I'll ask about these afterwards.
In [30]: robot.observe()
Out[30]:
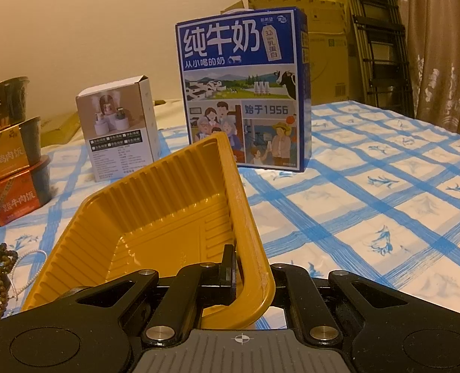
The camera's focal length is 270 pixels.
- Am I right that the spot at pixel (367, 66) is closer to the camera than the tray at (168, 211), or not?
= nope
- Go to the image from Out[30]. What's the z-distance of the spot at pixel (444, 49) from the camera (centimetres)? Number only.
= 111.3
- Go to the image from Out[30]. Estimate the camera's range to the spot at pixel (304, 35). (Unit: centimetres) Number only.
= 39.8
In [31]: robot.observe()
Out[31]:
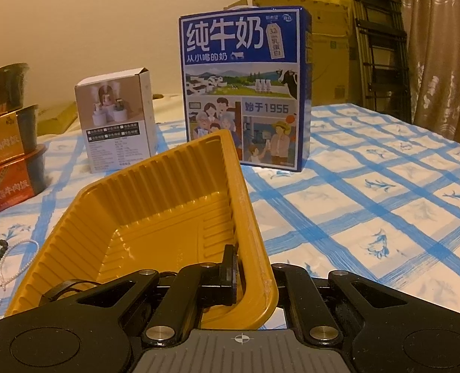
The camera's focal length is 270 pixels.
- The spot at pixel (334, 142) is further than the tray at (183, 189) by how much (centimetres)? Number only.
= 28.6
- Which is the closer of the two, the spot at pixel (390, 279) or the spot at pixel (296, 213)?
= spot at pixel (390, 279)
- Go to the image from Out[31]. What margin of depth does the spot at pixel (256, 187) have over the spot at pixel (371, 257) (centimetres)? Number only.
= 16.3
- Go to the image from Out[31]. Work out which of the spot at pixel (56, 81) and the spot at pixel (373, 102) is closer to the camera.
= spot at pixel (56, 81)
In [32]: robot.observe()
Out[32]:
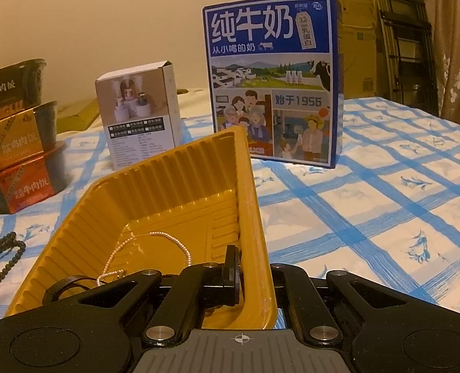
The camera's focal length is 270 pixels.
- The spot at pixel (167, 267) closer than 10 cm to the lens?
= nope
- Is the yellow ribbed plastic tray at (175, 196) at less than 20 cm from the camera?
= nope
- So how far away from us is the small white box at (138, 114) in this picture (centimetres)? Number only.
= 47.7
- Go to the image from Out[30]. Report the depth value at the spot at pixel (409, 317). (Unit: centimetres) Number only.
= 5.4
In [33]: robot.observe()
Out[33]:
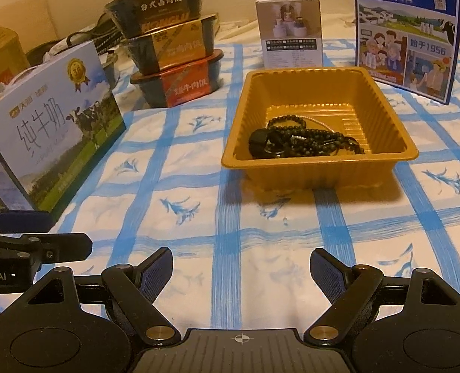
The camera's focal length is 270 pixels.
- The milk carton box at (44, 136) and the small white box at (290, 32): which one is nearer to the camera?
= milk carton box
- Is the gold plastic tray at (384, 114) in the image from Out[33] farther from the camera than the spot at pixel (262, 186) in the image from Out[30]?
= nope
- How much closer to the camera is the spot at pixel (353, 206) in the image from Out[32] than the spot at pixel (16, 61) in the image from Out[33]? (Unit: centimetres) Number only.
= 44.5
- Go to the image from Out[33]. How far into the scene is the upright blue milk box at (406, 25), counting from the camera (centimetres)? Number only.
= 39.1
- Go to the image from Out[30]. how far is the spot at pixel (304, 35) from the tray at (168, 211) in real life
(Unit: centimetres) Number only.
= 34.6
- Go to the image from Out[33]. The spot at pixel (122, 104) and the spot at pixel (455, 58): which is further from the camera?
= spot at pixel (122, 104)
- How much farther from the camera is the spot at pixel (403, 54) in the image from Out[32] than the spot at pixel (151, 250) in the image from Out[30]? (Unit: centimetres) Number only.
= 96.4
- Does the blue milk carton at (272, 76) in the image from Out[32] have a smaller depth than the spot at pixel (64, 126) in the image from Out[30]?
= yep
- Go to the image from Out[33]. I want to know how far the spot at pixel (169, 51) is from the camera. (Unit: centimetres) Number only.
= 49.9
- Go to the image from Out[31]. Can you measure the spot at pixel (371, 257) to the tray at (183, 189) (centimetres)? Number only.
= 22.3
